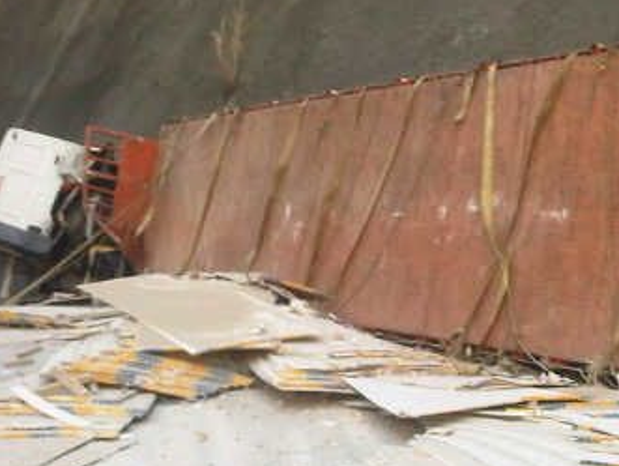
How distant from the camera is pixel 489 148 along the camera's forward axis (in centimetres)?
653

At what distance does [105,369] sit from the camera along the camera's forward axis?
546cm

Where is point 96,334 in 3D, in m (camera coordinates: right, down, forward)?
(-1.65, 0.78, 6.99)

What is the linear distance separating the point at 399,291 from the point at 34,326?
3.14 metres

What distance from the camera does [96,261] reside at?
1181cm

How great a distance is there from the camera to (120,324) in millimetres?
7087

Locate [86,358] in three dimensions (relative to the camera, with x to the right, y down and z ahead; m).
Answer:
(-1.45, 0.81, 5.87)

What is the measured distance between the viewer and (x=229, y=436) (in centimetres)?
449

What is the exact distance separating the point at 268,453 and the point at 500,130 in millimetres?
3278

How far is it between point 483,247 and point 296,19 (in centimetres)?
878

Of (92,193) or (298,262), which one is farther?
(92,193)

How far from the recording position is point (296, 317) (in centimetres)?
670

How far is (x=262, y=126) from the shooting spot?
956cm

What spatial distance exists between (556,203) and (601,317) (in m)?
0.84

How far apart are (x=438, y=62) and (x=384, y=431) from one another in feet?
25.1

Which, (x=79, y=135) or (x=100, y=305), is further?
(x=79, y=135)

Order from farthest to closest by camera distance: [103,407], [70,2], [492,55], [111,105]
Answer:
[70,2]
[111,105]
[492,55]
[103,407]

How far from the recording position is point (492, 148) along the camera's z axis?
21.3ft

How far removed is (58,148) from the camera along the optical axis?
11.8 metres

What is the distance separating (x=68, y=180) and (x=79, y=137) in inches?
298

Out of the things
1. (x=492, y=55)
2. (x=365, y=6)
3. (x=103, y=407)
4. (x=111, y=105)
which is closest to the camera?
(x=103, y=407)

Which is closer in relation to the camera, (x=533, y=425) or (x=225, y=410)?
(x=533, y=425)

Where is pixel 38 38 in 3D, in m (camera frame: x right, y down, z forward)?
(-6.79, -4.87, 22.80)
